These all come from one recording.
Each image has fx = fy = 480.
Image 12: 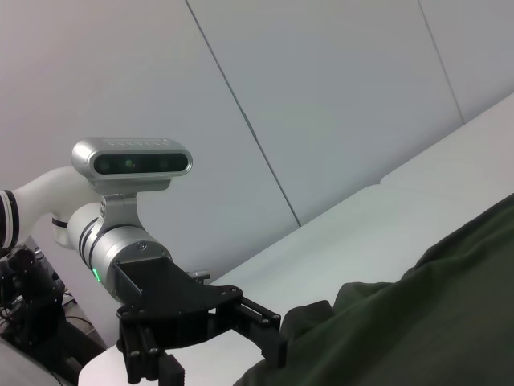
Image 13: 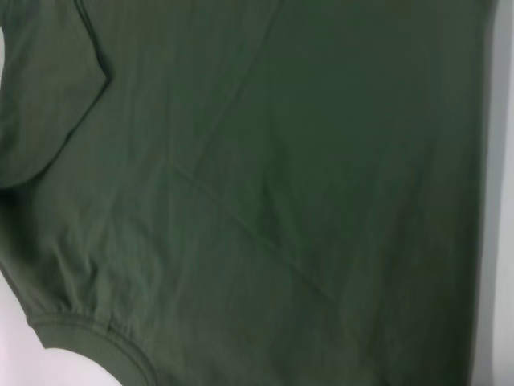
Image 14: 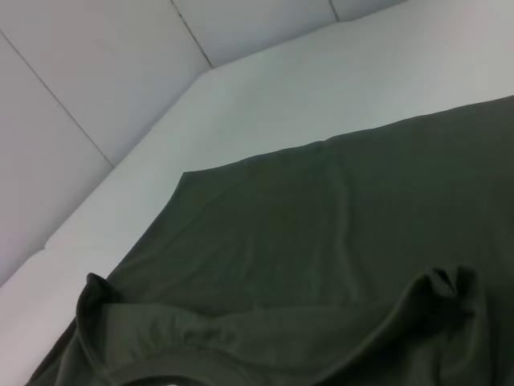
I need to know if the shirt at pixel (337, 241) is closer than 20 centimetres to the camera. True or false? false
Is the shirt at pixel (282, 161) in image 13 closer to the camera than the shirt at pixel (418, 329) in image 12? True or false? true
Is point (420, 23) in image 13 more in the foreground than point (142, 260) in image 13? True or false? true
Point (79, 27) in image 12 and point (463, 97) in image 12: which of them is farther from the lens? point (463, 97) in image 12
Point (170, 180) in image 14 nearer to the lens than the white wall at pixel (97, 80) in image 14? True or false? true
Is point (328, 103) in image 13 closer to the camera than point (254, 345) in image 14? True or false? true
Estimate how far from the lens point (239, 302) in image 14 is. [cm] 46.1 centimetres
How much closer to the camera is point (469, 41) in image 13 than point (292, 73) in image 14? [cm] 68.7 centimetres
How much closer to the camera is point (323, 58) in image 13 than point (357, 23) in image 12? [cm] 60.9 centimetres
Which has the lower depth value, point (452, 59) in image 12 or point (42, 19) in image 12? point (42, 19) in image 12
